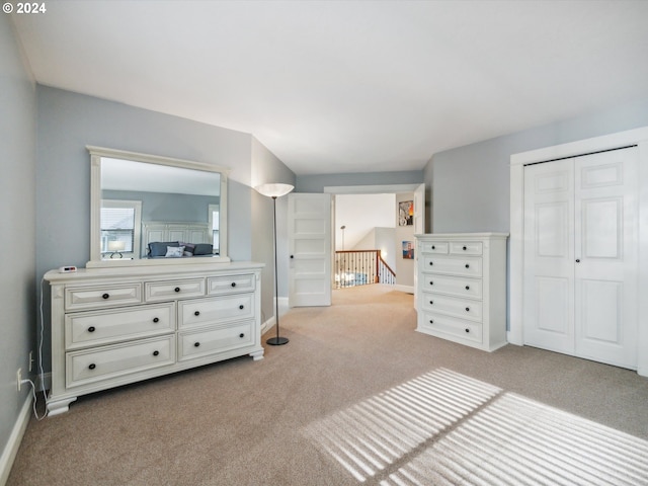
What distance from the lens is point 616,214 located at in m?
2.65

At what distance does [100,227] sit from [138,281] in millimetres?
669

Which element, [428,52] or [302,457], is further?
[428,52]

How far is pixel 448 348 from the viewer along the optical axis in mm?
3105

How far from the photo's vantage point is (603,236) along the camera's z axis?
272cm

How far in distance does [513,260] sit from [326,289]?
9.20 feet

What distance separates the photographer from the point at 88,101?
2445 mm

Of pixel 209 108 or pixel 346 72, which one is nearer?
pixel 346 72

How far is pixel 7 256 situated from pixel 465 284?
144 inches

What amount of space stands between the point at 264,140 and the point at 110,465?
10.4 feet

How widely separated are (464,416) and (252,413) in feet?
4.46

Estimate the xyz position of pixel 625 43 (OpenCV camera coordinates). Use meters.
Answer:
(1.82, -1.21, 1.80)

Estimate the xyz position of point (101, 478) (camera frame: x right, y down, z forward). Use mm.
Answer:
(-1043, 1105, 1394)

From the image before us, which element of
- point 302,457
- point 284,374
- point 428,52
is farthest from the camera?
point 284,374

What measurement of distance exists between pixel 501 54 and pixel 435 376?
240 cm

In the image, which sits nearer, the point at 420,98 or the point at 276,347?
the point at 420,98

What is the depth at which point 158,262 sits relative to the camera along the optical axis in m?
2.73

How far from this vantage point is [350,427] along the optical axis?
178cm

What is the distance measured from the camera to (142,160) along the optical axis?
8.66ft

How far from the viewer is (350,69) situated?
2.09 m

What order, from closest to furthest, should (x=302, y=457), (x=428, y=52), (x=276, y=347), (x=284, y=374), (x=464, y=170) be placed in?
(x=302, y=457) < (x=428, y=52) < (x=284, y=374) < (x=276, y=347) < (x=464, y=170)

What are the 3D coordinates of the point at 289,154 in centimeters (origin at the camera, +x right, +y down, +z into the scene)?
(-49, -124, 416)

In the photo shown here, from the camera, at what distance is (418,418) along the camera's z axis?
1.88 metres
